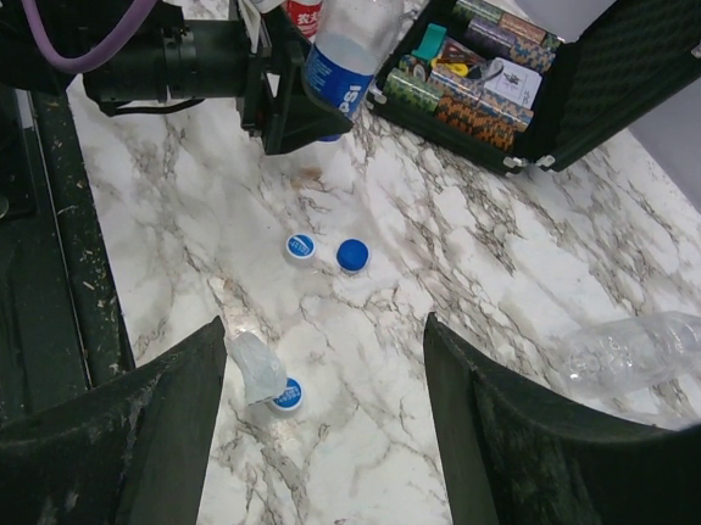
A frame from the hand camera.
### Camera distance of the surface at (x=171, y=353)?
11.7 cm

### the depth at the surface at (x=372, y=3)?
35.7 cm

### At what distance from the camera does the surface at (x=252, y=32) appear?
33.1 cm

### what depth is the surface at (x=417, y=492) at
37.9 cm

### So how far is the surface at (x=160, y=173) from the surface at (x=673, y=420)?
56.5 cm

